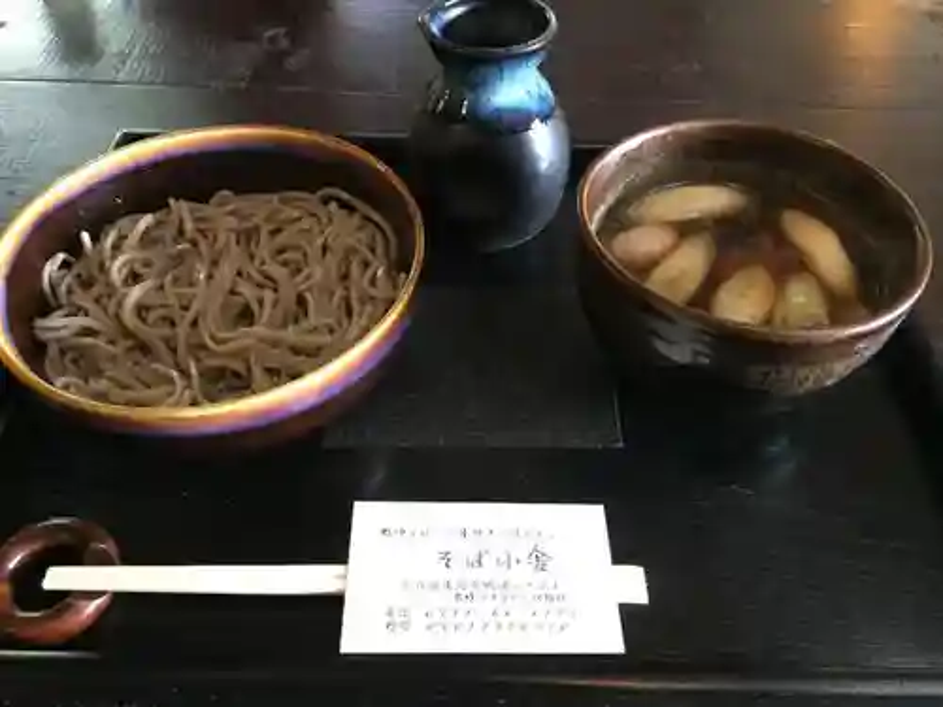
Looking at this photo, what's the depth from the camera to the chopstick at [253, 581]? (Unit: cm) roughly 56.2 centimeters
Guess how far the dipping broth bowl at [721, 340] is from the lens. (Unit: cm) roughly 57.2 centimeters
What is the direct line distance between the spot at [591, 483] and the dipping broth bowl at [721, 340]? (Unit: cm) roughly 7.9 centimeters
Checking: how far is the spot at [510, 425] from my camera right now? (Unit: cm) roughly 62.4 centimeters
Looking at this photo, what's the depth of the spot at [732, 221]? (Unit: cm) roughly 65.3 centimeters
